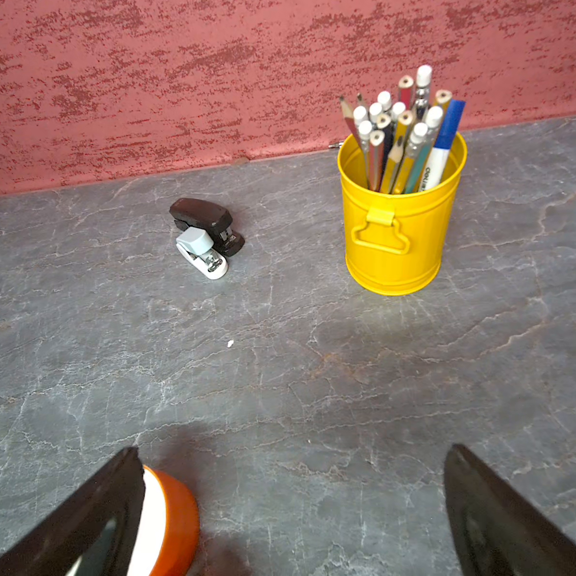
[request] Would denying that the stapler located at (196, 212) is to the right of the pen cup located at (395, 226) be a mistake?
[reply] no
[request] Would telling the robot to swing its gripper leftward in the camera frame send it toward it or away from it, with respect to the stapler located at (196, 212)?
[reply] toward it
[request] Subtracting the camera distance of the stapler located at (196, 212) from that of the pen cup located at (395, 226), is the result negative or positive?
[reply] negative
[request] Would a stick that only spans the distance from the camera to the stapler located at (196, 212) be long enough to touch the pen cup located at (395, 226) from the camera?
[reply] yes
